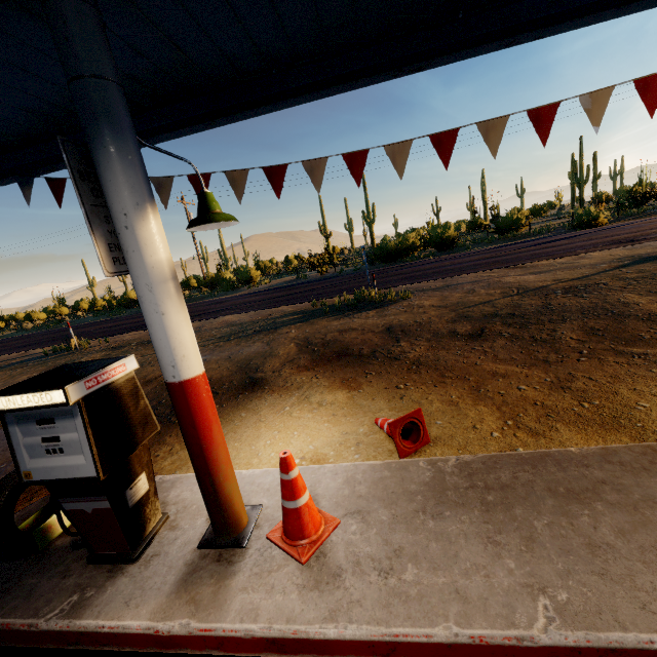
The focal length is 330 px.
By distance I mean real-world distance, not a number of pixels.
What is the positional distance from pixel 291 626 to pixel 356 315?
7.88 meters

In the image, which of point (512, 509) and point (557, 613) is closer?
point (557, 613)

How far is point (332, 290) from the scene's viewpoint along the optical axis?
48.6 ft

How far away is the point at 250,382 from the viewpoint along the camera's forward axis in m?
6.14

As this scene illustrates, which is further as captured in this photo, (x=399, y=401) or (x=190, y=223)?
(x=399, y=401)

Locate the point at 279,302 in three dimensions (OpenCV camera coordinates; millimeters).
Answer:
(-2142, -1150, 14430)

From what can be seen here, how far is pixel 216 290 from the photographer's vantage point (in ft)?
86.5

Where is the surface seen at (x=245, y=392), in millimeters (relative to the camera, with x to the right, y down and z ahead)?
(-1455, 1130, 5785)

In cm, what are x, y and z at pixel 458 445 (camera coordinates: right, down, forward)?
(137, 123, 347)

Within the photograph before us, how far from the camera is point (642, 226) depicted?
584 inches

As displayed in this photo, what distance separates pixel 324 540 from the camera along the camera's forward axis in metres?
2.44

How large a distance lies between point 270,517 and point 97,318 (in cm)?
3126

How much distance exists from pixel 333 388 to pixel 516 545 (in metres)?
3.33

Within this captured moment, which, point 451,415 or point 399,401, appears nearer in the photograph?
point 451,415

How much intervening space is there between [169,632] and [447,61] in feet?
18.3

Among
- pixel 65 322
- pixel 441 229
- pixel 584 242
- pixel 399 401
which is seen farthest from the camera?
pixel 65 322

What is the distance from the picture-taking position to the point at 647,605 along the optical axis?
1.71 meters

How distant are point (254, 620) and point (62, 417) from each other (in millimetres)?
1816

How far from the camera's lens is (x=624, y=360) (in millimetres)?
4461

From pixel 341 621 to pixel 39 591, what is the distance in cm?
234

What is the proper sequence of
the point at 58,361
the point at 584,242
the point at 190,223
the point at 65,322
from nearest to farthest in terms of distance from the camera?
the point at 190,223, the point at 58,361, the point at 584,242, the point at 65,322

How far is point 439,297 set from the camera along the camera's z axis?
954 cm

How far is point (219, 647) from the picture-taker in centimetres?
201
